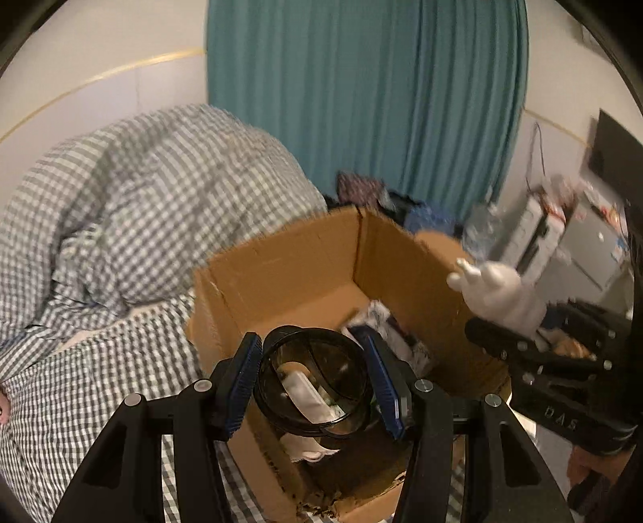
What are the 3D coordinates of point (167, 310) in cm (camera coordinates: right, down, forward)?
(-25.0, 6.1, 37.6)

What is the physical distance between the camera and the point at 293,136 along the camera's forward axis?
1.37 m

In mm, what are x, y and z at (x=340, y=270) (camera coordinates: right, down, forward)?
(46, -7, 394)

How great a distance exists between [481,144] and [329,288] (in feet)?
5.83

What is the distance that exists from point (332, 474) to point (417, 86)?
230.5 cm

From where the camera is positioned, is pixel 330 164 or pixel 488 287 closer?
pixel 488 287

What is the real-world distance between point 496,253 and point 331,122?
1397 millimetres

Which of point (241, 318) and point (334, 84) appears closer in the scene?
point (241, 318)

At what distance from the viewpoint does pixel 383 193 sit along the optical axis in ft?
6.11

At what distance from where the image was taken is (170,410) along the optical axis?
64 mm

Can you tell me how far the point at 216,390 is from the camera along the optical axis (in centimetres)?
7.6

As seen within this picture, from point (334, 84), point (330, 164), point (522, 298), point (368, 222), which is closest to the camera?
point (522, 298)

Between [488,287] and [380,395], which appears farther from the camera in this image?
[488,287]

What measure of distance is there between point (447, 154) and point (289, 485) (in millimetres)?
2155

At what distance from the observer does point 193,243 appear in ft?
1.24

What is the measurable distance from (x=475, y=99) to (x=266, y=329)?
2.02 meters

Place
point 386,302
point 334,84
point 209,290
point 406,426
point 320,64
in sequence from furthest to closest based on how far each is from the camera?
point 334,84, point 320,64, point 386,302, point 209,290, point 406,426

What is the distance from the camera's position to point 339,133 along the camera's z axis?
1546mm

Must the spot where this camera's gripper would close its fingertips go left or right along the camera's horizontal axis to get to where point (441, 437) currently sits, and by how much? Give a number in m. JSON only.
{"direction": "right", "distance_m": 0.037}

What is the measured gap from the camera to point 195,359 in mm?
317

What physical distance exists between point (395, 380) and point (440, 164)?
214.8cm

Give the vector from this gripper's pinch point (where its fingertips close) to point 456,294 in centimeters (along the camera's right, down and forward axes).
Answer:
(15.9, -1.4, 10.9)

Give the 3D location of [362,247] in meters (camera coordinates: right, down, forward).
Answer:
(0.076, -0.042, 0.367)

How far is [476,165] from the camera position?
143.0cm

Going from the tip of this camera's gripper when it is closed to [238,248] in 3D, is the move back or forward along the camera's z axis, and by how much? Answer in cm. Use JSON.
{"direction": "forward", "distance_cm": 14.8}

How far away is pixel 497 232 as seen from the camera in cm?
122.9

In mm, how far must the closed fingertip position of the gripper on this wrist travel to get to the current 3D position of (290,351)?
14
